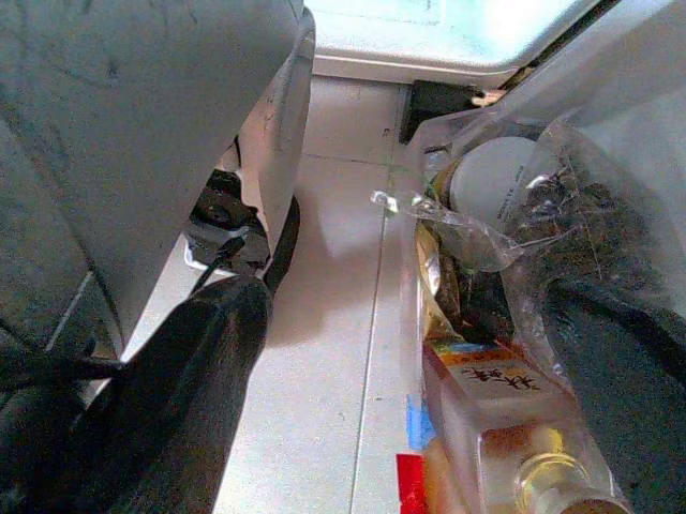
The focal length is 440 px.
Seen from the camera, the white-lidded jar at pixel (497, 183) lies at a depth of 302 mm.
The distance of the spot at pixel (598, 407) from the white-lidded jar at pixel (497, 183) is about 240 mm.
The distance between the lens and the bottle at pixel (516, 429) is 219 mm.
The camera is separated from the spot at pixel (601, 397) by 81 mm.
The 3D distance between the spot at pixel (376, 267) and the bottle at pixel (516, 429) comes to 380 mm.
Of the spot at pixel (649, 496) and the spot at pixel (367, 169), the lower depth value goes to the spot at pixel (649, 496).
